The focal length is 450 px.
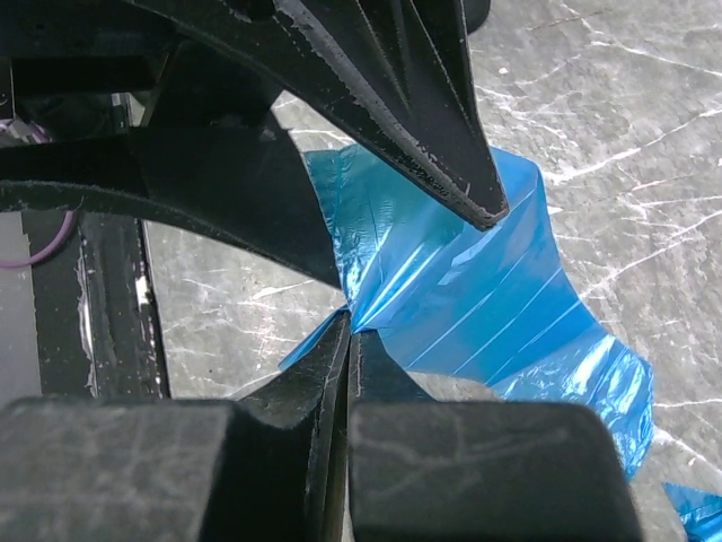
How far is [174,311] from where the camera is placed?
454 mm

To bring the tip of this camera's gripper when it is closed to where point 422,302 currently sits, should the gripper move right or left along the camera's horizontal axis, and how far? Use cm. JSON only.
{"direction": "right", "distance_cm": 2.3}

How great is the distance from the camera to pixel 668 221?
1.476ft

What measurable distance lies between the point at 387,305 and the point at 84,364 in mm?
436

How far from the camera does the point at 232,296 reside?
0.455 meters

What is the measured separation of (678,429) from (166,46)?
483 millimetres

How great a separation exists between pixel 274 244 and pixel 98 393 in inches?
15.14

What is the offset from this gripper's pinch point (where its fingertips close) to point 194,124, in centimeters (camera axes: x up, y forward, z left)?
(6.8, 0.3, 5.5)

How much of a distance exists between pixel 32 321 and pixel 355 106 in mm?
508

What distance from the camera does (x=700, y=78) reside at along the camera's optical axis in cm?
49.2

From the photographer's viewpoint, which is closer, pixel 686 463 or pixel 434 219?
pixel 434 219

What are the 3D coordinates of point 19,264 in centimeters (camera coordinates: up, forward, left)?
(0.4, 47.1, 37.5)

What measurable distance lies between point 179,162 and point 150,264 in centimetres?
36.9

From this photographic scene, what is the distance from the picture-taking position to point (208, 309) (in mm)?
452

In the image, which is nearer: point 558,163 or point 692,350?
point 692,350

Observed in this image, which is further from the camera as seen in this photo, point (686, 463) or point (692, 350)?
point (692, 350)

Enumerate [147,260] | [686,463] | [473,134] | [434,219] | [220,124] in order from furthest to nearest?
1. [147,260]
2. [686,463]
3. [220,124]
4. [434,219]
5. [473,134]

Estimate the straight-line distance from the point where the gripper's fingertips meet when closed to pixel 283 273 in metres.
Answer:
0.320

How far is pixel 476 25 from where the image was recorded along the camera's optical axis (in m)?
0.522

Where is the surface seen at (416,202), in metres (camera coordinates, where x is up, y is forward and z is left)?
(0.020, 0.136, -0.015)

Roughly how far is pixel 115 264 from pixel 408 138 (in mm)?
463

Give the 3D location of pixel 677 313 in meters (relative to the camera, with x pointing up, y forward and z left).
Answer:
(-0.043, 0.425, -0.298)

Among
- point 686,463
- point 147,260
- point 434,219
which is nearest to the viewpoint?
point 434,219

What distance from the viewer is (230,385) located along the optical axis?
16.96 inches

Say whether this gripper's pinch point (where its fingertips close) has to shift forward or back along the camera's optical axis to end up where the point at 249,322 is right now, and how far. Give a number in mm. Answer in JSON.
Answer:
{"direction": "forward", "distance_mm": 297}

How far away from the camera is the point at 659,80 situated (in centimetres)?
49.4

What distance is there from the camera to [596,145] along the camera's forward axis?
1.566ft
